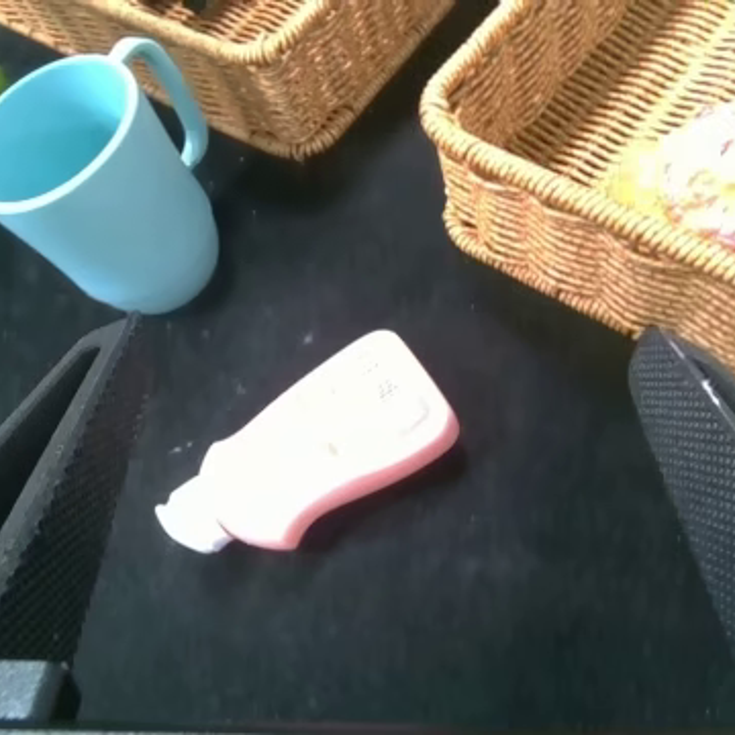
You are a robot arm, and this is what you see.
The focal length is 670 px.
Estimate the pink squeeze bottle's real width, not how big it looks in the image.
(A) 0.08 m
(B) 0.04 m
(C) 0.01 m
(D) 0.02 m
B
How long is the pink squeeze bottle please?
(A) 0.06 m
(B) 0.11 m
B
